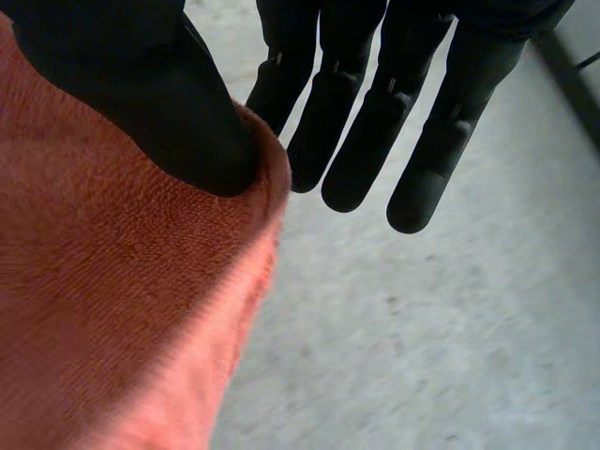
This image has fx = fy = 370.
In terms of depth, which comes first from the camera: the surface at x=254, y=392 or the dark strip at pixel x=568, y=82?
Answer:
The surface at x=254, y=392
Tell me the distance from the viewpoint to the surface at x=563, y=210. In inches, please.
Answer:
37.4in
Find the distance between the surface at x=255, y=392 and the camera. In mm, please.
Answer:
514mm
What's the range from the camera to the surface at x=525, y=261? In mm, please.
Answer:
828mm
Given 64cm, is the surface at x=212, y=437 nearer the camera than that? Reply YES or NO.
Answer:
YES
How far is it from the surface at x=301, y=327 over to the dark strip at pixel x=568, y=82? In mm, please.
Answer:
1165mm
